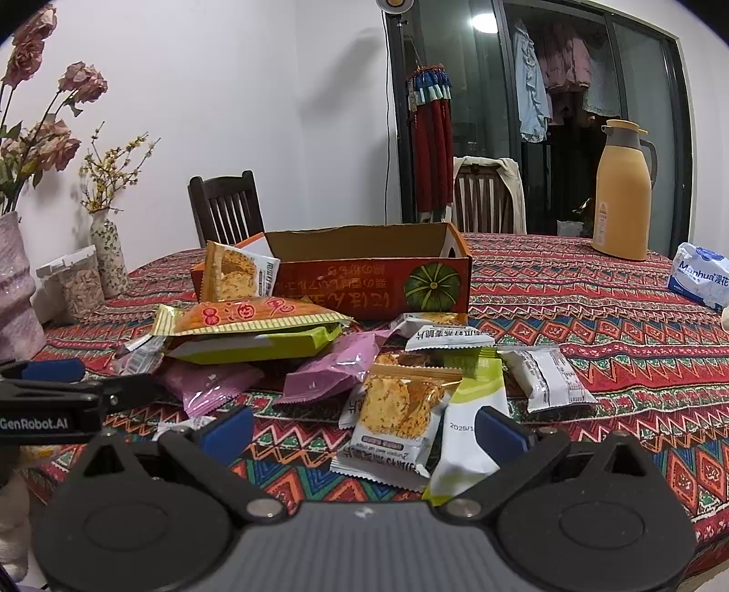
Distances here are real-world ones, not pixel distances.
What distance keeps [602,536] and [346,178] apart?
2153 millimetres

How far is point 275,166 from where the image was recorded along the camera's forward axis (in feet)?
5.152

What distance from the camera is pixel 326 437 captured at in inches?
8.55

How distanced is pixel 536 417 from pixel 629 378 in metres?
0.111

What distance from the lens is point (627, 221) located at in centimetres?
53.2

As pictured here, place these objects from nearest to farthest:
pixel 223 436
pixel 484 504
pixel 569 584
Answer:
pixel 569 584, pixel 484 504, pixel 223 436

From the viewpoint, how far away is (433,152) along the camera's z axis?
4.844 ft

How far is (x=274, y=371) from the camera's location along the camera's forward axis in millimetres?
293

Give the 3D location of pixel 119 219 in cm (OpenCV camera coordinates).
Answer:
(-65.1, -28.8, 68.7)

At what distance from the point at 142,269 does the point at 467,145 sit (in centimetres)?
198.3

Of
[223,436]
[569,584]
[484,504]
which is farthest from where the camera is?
[223,436]

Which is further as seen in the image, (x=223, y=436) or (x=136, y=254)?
(x=136, y=254)

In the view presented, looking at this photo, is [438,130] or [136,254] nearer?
[136,254]

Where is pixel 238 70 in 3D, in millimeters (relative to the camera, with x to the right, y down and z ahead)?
(-562, -1140, 1095)

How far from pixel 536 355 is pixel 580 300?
21.5 cm

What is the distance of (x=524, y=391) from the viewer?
236 mm

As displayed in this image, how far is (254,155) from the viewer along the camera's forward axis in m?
1.355

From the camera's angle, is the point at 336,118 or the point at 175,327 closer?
the point at 175,327

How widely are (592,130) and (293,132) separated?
126.87 inches

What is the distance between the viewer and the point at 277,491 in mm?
176

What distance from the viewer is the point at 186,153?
91.5 cm

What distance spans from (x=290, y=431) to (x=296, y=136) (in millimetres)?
2028

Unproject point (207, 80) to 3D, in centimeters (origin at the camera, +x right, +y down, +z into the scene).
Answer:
(-59.8, -94.2, 92.2)
